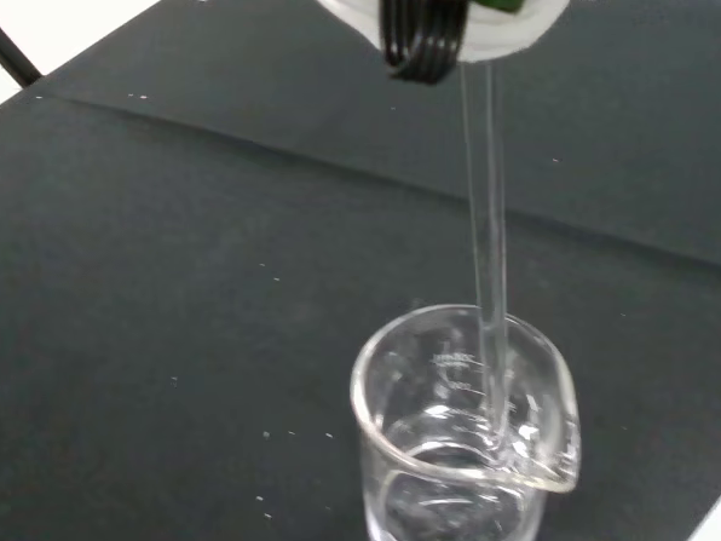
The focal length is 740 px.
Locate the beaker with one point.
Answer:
(463, 442)

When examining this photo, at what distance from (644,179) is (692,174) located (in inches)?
1.16

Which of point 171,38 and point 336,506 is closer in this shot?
point 336,506

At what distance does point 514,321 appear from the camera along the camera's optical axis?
245mm

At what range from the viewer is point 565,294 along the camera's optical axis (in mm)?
383

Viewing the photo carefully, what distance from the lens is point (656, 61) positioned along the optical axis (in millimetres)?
545

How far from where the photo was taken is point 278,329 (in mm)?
376

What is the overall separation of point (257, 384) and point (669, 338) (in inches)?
7.88

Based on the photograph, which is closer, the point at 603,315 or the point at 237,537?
the point at 237,537

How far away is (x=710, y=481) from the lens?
0.305m

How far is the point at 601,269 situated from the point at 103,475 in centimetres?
26.6

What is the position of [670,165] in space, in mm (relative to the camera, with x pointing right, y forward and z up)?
(190, 456, 65)

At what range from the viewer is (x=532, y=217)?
42.9 cm

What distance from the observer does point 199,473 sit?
0.319 m

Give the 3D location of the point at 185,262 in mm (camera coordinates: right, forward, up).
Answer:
(-98, 416, 5)

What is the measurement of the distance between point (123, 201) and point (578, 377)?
28.7cm

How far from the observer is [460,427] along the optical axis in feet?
0.954

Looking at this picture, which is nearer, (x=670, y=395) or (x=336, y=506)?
(x=336, y=506)
